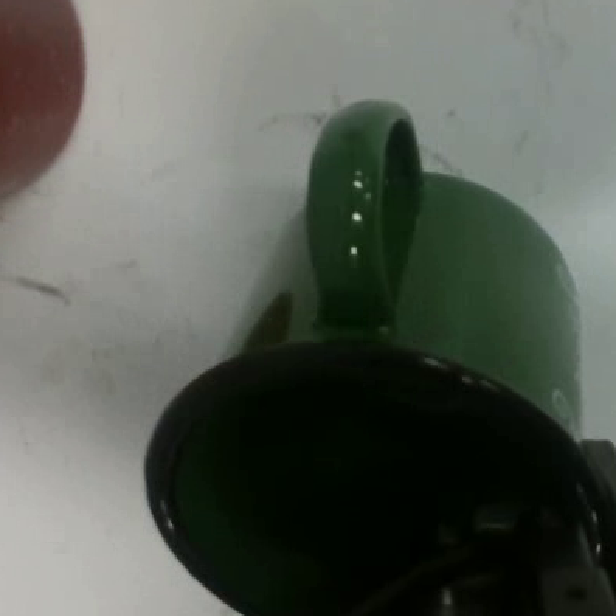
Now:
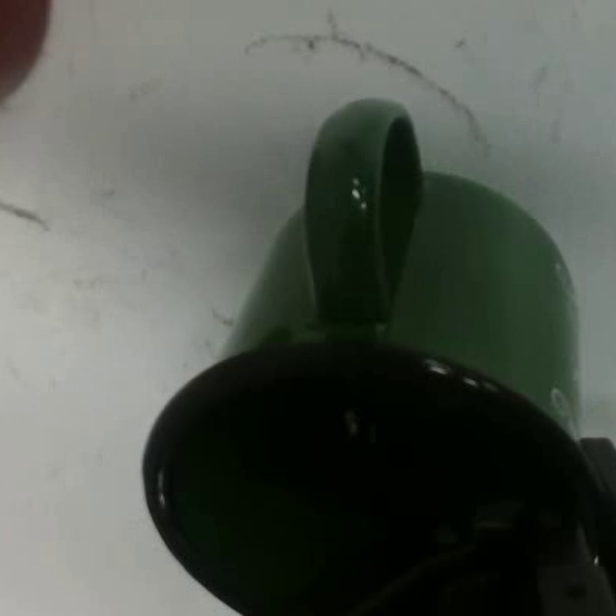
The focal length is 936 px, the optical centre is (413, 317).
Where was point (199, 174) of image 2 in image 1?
[214, 242]
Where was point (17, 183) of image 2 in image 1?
[42, 260]
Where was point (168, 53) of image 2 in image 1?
[189, 133]
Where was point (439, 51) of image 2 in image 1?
[432, 121]
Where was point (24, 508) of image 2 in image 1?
[26, 594]
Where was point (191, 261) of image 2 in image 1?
[204, 326]
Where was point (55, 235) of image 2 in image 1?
[75, 308]
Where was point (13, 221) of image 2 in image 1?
[35, 296]
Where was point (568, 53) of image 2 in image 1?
[545, 117]
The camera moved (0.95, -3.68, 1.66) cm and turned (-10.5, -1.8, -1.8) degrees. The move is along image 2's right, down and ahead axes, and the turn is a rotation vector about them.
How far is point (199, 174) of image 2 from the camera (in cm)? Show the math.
Match in image 1: (214, 242)
Lens distortion: small
Corrected for the turn = (214, 242) rotated by (10.5, 1.8, 1.8) degrees = (244, 60)
Disparity in y = 60 − 174 = -114 px
Pixels from centre = 60 − 317 = -257 px
Depth = (focal length × move down − pixels from centre × move ahead) / disparity = (936 × (-3.68) − (-257) × 1.66) / (-114) = (-3444.48 − (-426.62)) / (-114) = -3017.86 / (-114) = 26.5 cm
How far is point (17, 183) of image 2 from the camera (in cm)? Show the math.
Match in image 1: (42, 260)
Lens distortion: small
Corrected for the turn = (42, 260) rotated by (10.5, 1.8, 1.8) degrees = (70, 74)
Disparity in y = 74 − 183 = -109 px
Pixels from centre = 74 − 317 = -243 px
Depth = (focal length × move down − pixels from centre × move ahead) / disparity = (936 × (-3.68) − (-243) × 1.66) / (-109) = (-3444.48 − (-403.38)) / (-109) = -3041.1 / (-109) = 27.9 cm
